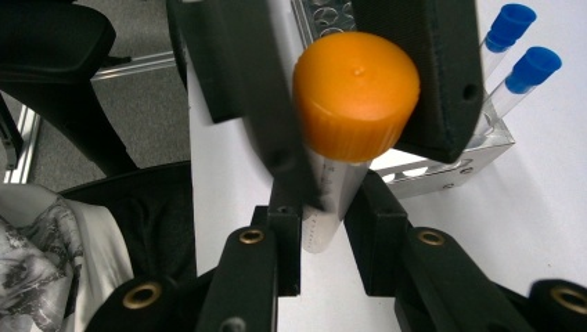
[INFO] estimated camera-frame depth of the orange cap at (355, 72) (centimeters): 5
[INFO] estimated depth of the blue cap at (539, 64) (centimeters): 14
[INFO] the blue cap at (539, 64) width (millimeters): 14
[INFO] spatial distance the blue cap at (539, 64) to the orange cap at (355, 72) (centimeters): 15
